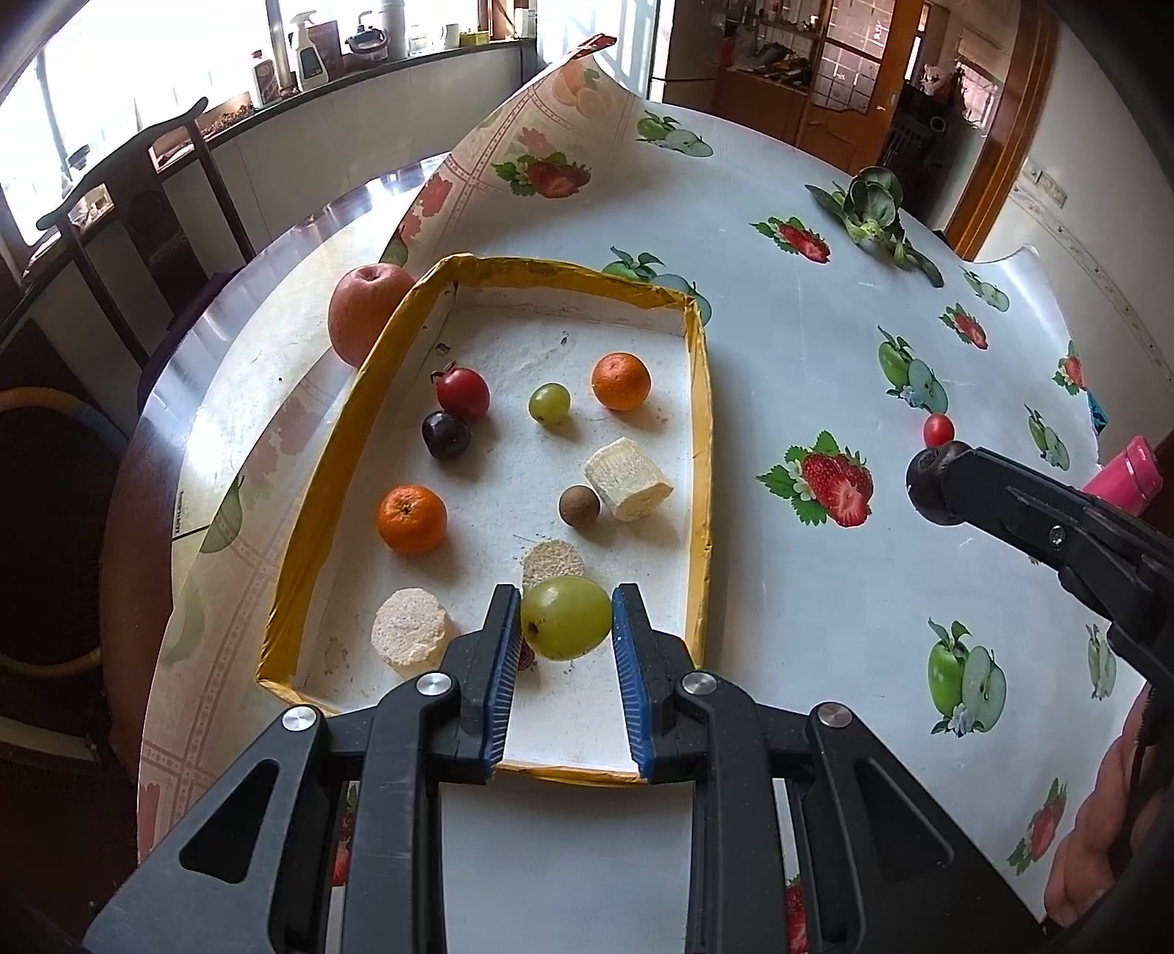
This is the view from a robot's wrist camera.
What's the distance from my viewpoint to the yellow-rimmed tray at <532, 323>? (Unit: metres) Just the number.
0.315
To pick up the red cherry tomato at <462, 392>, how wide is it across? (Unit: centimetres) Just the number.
3.0
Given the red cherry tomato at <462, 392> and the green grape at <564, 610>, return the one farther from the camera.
red cherry tomato
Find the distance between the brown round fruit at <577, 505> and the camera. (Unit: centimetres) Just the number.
22.8
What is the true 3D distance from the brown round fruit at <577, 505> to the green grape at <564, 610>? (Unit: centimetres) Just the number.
11.6
